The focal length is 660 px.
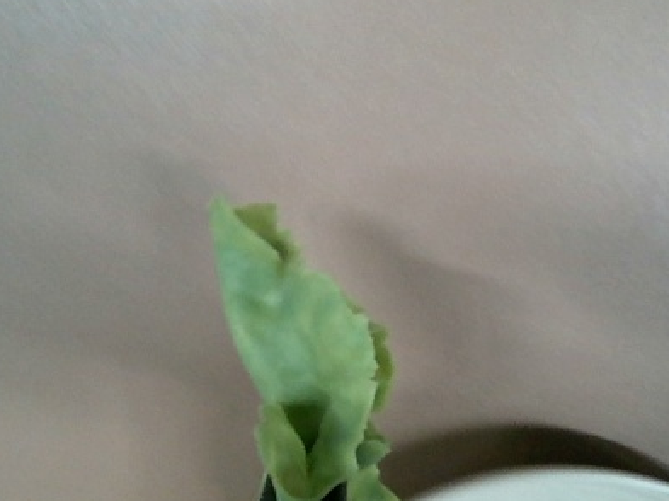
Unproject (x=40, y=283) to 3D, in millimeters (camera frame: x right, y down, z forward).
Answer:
(-101, 11, 229)

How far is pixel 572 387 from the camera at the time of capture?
8.38 inches

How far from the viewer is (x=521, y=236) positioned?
0.20 metres

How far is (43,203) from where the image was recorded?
222 mm

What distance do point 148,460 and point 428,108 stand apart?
6.18 inches

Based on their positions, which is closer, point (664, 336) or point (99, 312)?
point (664, 336)

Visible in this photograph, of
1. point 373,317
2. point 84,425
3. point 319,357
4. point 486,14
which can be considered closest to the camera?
point 319,357

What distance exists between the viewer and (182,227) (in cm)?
21.8

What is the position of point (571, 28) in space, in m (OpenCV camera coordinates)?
(0.069, -0.065, 0.192)

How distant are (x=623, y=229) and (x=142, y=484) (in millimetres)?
188

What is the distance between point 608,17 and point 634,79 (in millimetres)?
19

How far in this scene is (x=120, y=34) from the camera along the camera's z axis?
0.21m

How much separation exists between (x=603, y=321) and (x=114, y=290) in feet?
0.53

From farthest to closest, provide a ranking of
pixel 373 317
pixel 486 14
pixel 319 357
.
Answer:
pixel 373 317 → pixel 486 14 → pixel 319 357

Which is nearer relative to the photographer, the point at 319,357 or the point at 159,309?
the point at 319,357

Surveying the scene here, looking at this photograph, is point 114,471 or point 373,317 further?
point 114,471

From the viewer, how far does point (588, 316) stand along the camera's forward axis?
0.21 m

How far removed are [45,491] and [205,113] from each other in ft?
0.50

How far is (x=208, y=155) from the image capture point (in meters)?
0.21

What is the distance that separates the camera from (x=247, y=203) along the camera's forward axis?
214mm

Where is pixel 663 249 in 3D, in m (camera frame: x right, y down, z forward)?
(0.102, 0.000, 0.201)

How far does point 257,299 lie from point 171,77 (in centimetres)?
10.7

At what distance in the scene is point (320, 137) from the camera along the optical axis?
0.21m
